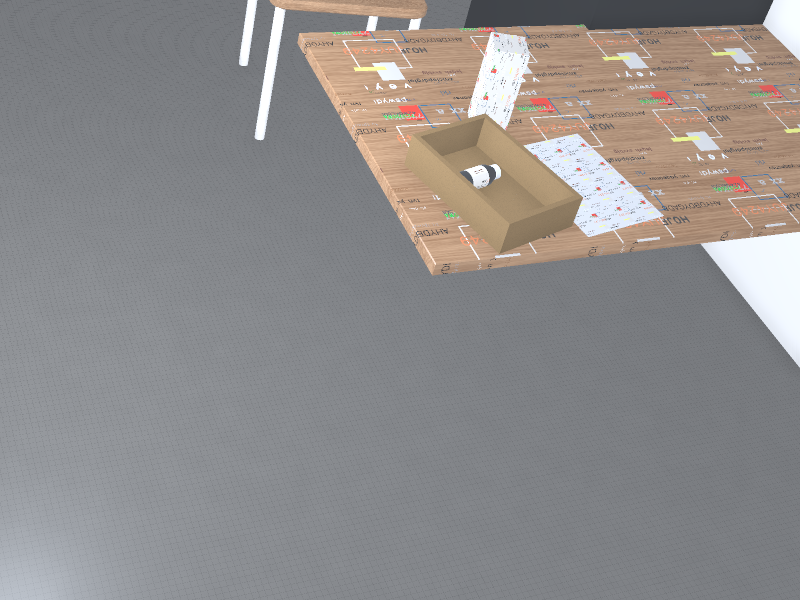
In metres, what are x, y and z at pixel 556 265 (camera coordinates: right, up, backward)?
(0.433, 0.096, -3.491)

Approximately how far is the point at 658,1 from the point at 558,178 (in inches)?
35.31

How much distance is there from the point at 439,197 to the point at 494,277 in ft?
3.03

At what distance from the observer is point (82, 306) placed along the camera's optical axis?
9.832ft

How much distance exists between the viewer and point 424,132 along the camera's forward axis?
252.3 centimetres

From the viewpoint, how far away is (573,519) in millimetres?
2830

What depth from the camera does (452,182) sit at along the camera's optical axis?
8.052ft

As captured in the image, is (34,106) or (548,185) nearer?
(548,185)

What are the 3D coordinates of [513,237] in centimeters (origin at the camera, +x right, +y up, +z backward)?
(21.6, 11.9, -240.1)

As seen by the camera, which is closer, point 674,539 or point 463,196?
point 463,196

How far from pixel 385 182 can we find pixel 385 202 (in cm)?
102.9

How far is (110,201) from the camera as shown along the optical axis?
3296mm

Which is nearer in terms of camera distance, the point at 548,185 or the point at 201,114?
the point at 548,185

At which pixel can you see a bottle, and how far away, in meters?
(482,175), 2.513 meters

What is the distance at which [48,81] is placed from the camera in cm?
362.5

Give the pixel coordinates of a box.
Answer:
[500,77]

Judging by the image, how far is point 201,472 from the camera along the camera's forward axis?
270.9 cm

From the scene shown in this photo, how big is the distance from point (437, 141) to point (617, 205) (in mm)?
398

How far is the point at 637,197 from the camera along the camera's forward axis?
104.12 inches
